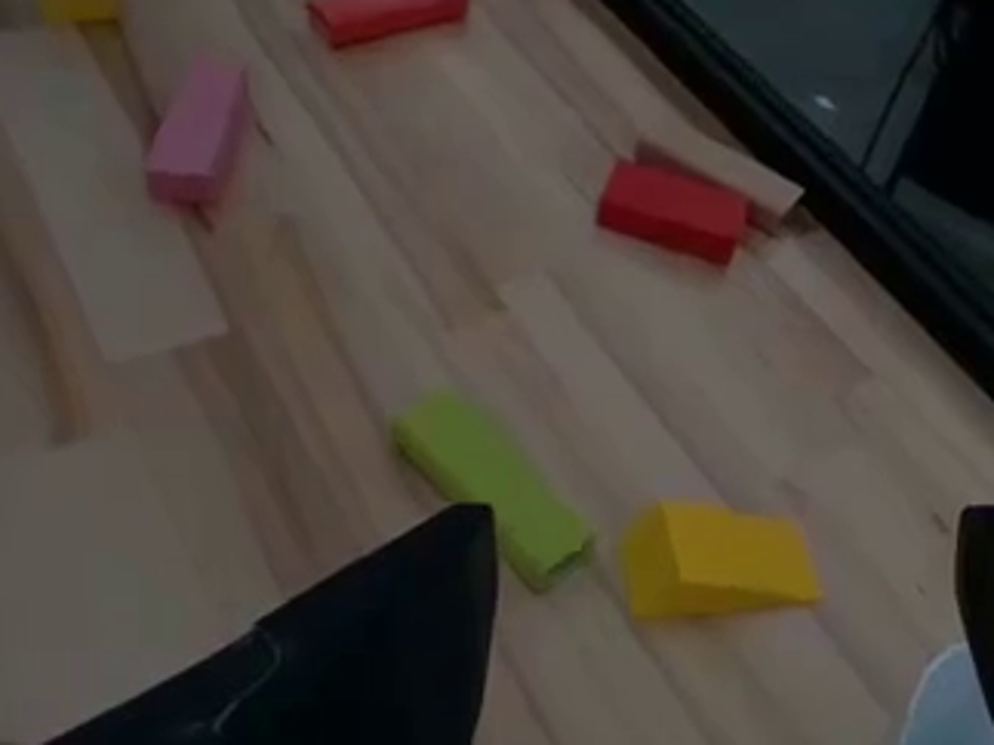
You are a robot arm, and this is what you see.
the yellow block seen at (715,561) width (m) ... 0.033
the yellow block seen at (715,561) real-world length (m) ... 0.061
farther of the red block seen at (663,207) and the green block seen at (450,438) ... red block
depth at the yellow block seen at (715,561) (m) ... 0.311
